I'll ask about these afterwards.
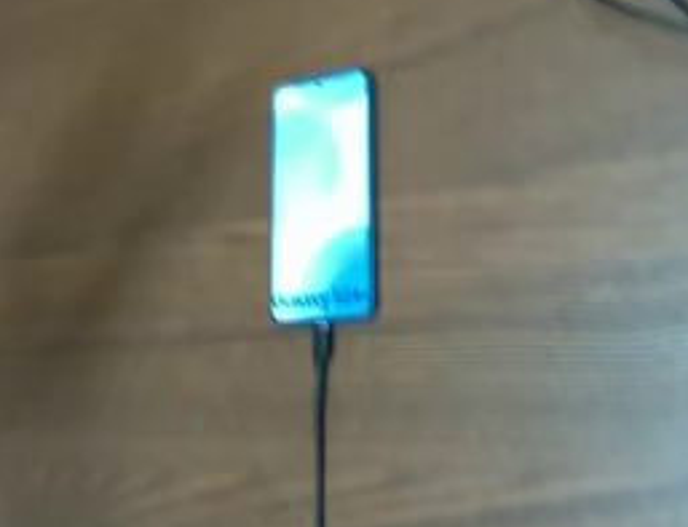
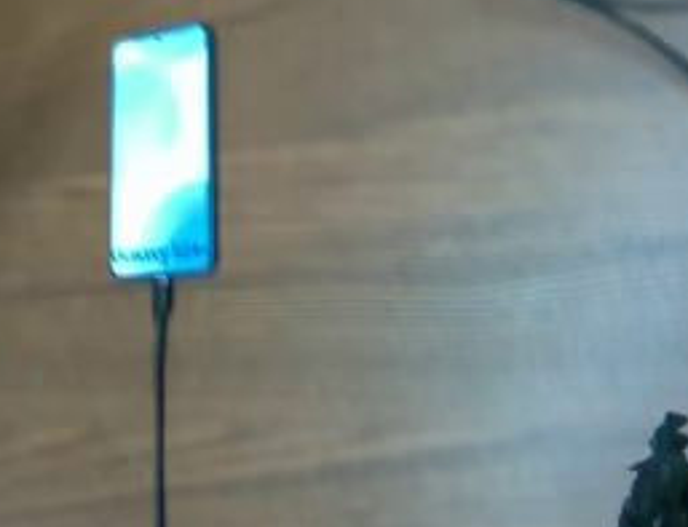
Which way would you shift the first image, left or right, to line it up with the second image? left
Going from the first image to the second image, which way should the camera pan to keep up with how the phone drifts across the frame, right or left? left
